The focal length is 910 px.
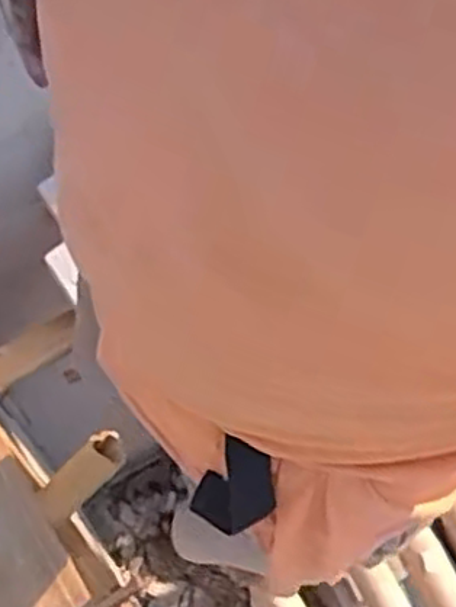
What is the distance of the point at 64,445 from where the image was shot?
8.190 ft

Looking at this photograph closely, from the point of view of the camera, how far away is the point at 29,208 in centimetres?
169.4

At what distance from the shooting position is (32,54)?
739 millimetres

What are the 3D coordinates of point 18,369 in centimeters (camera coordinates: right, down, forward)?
(-35.0, 11.2, 152.2)

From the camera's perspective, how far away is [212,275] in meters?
0.298

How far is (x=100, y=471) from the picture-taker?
126.7 cm

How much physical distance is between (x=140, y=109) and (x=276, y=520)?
0.280 meters

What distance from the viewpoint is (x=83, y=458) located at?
125.6 cm

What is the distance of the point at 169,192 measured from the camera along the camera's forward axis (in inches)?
10.98

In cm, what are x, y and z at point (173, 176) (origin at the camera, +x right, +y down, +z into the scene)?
(-1.6, -3.7, 27.0)

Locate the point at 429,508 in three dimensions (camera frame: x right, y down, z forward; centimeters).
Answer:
(10.8, 11.1, 48.2)

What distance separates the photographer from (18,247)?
1.690m

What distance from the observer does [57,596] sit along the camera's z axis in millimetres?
1046

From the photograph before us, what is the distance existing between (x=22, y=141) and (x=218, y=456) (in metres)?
1.281
